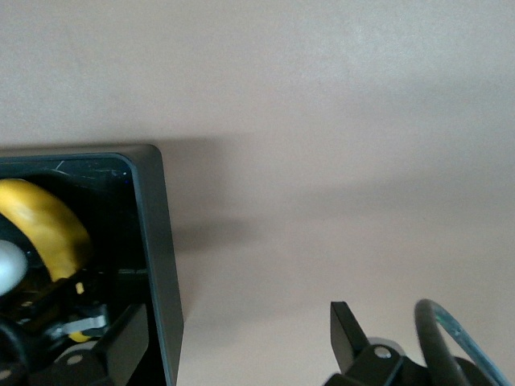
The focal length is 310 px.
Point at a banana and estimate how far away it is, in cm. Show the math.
Position in the image: (58, 235)
Endpoints: (10, 178), (80, 269)
Size in pixels = sqrt((80 - 10)**2 + (269 - 178)**2) = 115 px
Physical size ~ 9.4 cm
Distance = focal length * physical size / size in pixels = 310 * 9.4 / 115 = 25.3 cm
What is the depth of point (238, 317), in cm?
36.1
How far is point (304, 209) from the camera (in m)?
0.322
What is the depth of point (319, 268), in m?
0.346
